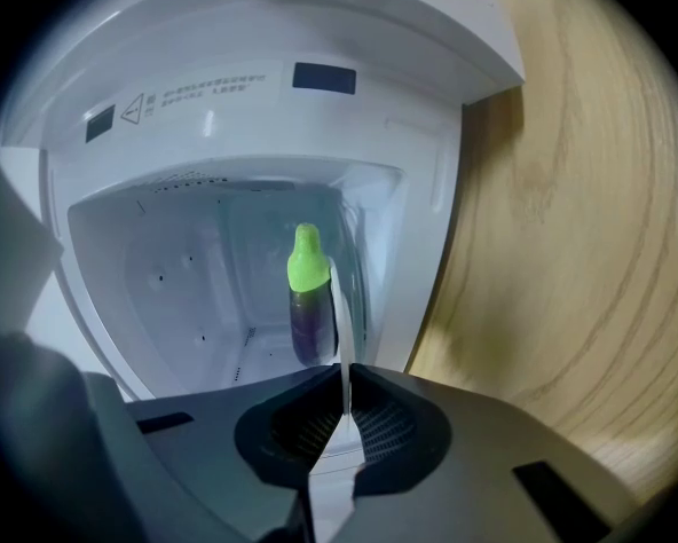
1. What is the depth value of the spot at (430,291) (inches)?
Roughly 4 inches
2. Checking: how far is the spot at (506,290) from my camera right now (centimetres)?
Roughly 6 centimetres
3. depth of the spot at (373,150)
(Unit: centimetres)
Roughly 6 centimetres
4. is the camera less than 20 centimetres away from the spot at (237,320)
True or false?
False
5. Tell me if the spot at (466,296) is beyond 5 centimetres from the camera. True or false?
True
